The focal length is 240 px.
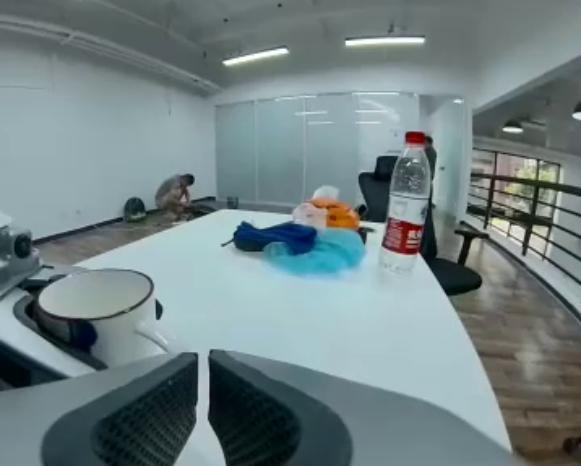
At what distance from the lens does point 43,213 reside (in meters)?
2.188

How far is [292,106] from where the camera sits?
502.2cm

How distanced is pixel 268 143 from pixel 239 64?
209.2cm

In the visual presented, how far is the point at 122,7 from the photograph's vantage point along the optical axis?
2.416m

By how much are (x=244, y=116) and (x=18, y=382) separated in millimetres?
5987

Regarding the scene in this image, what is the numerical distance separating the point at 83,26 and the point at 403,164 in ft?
13.712

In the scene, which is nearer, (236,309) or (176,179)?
(236,309)

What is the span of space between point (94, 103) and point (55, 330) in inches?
170.84

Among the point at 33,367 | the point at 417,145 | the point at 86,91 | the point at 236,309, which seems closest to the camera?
the point at 33,367

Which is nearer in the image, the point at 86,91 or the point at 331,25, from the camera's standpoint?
the point at 86,91

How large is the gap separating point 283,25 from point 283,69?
3.204 ft

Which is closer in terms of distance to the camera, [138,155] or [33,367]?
[33,367]

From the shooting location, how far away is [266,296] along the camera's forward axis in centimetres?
33.3

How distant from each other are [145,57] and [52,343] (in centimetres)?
463.4

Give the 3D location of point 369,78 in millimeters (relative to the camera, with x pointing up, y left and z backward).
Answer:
(2949, -1710, -4564)

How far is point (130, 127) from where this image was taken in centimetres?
341.3

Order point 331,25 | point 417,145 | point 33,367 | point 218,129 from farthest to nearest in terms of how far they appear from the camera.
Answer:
point 218,129 → point 331,25 → point 417,145 → point 33,367

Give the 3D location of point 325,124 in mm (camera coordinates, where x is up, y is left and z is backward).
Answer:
(2181, -790, -4952)

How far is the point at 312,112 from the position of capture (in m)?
4.966

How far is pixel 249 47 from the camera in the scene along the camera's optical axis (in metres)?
4.711

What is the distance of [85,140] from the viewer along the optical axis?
2643 millimetres

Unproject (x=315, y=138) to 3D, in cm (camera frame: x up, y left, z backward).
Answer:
(192.1, -58.1, -506.7)

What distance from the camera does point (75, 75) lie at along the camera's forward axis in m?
2.248
